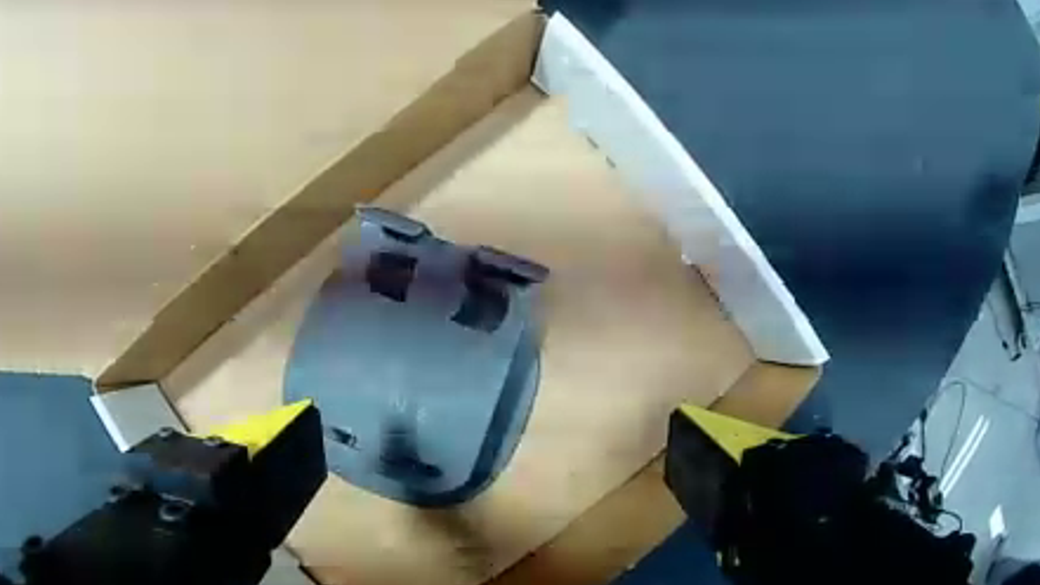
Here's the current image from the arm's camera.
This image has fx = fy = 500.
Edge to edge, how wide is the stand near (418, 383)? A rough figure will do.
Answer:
8 centimetres, roughly.
